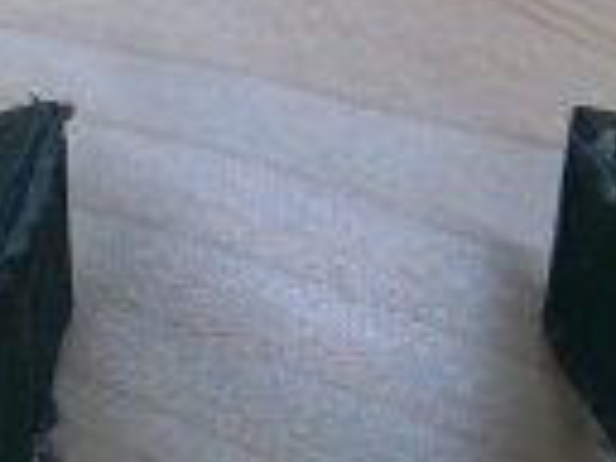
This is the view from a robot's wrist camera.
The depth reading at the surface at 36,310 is 0.082 metres.
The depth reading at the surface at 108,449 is 0.102 metres.
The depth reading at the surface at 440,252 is 0.113 metres.
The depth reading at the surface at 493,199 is 0.117 metres.
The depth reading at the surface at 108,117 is 0.118 metres.
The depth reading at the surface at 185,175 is 0.115 metres.
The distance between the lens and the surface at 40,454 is 0.101 metres.
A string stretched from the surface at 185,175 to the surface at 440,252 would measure 0.029 metres.
